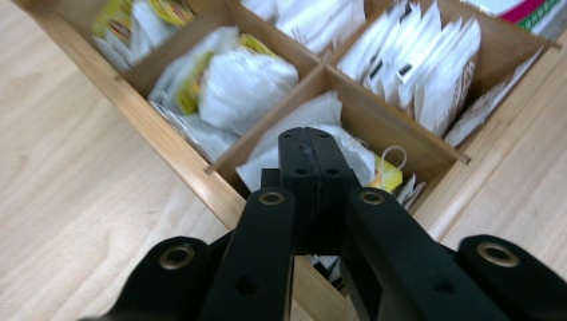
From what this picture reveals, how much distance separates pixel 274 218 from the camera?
6.6 centimetres

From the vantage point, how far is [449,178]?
107 millimetres

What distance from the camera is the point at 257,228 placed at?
63 millimetres

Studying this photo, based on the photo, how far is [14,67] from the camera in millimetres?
250

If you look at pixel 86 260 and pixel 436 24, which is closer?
pixel 436 24

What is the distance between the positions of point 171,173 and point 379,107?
143 millimetres

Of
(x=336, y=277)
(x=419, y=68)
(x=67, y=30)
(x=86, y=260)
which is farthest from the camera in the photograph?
(x=86, y=260)

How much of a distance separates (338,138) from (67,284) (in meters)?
0.187

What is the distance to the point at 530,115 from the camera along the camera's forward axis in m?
0.113

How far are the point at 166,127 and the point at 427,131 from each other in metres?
0.108

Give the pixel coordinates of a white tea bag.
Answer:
(348, 151)

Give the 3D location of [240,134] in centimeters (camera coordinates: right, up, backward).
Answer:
(-2.3, 1.4, -15.6)

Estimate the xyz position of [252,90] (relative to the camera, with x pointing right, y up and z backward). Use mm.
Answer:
(-15, 34, -140)

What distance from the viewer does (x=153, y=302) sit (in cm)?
4.8

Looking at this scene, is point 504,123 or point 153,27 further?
point 153,27

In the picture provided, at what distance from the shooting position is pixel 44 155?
8.41 inches

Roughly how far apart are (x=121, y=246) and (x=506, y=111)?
0.217 m

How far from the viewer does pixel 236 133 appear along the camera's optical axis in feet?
0.510
